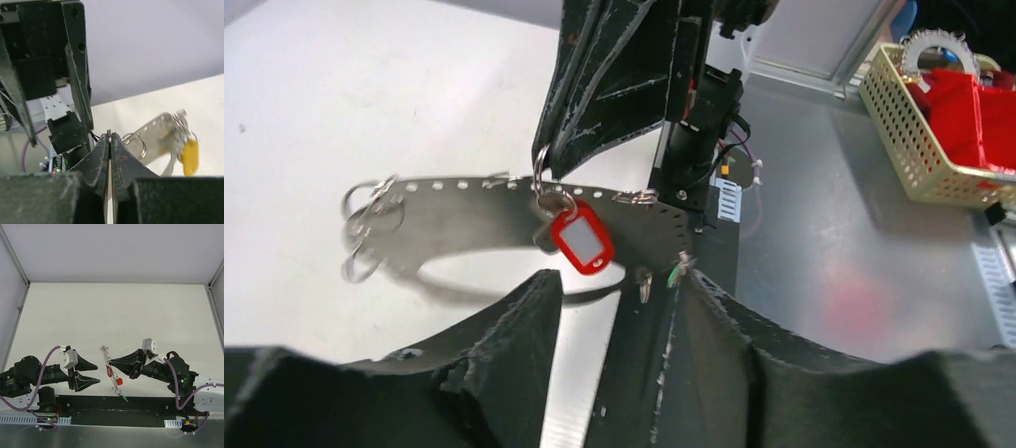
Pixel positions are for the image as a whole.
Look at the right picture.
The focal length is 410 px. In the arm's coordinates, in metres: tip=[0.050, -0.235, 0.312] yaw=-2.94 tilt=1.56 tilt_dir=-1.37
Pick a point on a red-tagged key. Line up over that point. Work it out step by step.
Red-tagged key: pixel (582, 241)
Going straight down, the gripper lands at: (576, 441)
Error right in the image ≈ -0.015 m
Error up in the image ≈ 0.022 m
Image right, in the arm's axes = (cos(yaw), sin(yaw)) = (cos(-2.94), sin(-2.94)) = (-0.980, -0.200)
Image up, in the arm's axes = (-sin(yaw), cos(yaw)) = (0.200, -0.980)
Move = error right × image right + error up × image up = -0.015 × (-0.980, -0.200) + 0.022 × (0.200, -0.980) = (0.019, -0.019) m
Target = tip + move = (0.050, -0.235) + (0.019, -0.019) = (0.069, -0.254) m
Distance to move = √(0.019² + (-0.019)²) = 0.027 m
Lined up to begin with (within 0.02 m)? 0.027 ≥ 0.02, so no
